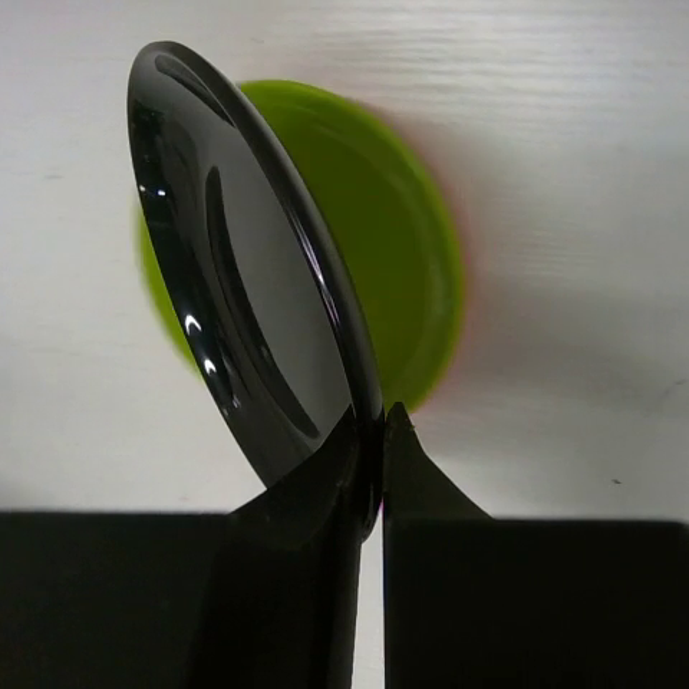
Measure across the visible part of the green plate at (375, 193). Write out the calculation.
Real span ~ 11.8 cm
Opposite edges: (317, 88), (444, 368)
Span in the image = sqrt((444 - 317)**2 + (368 - 88)**2) = 307 px
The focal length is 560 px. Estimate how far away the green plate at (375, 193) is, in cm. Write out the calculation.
Distance from the camera = focal length * real span / span in the image = 560 * 11.8 / 307 = 21.5 cm
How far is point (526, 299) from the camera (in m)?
0.225
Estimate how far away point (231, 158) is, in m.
0.186
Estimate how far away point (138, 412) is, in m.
0.326
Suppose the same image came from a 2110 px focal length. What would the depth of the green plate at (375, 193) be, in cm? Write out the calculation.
Distance from the camera = focal length * real span / span in the image = 2110 * 11.8 / 307 = 81.1 cm
